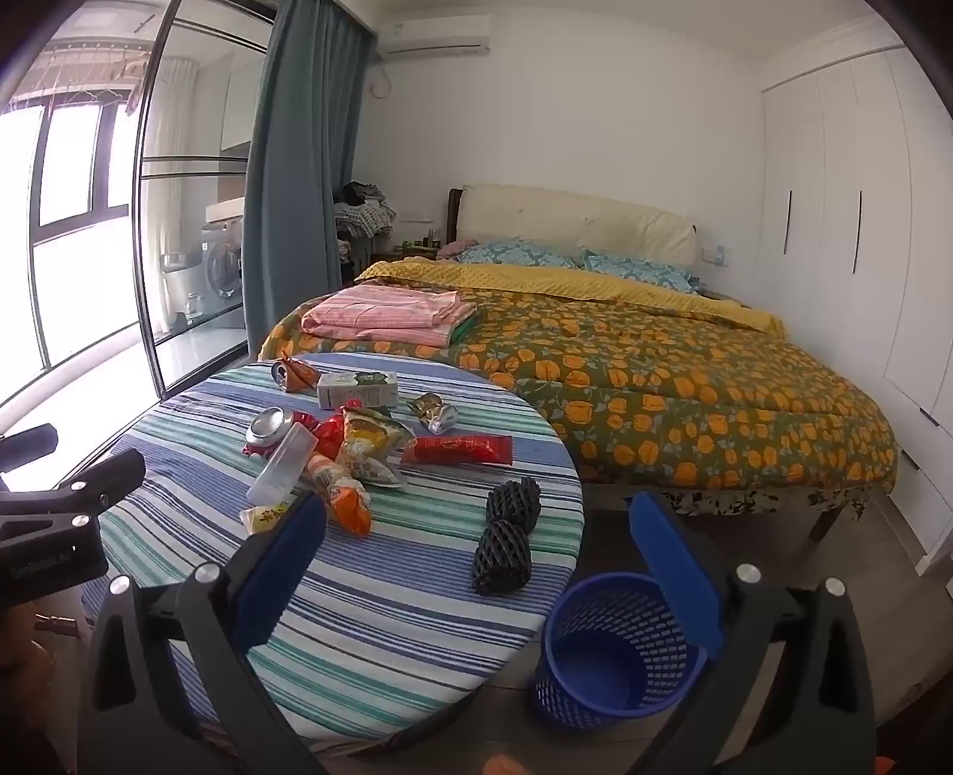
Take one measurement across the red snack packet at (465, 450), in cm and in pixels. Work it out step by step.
Physical size ≈ 12.2 cm
Endpoints: (404, 450), (512, 450)
Size in the image = 512 - 404 = 108 px
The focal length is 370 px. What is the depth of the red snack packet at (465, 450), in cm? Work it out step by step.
Distance from the camera = focal length × physical size / size in the image = 370 × 12.2 / 108 = 41.8 cm
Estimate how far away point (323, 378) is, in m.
0.52
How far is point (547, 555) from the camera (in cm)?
30.7
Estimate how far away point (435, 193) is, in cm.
236.9
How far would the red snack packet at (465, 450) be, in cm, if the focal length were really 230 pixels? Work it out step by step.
Distance from the camera = focal length × physical size / size in the image = 230 × 12.2 / 108 = 26.0 cm
